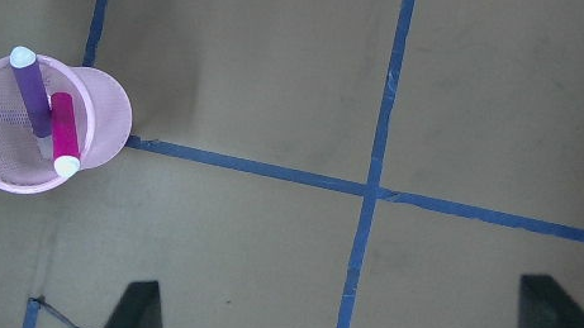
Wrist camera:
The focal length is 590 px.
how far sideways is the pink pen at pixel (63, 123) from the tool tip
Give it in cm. 16.4 left
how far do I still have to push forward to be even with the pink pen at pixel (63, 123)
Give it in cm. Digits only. 23.2
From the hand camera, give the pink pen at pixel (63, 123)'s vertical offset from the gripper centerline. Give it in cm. 0.3 up
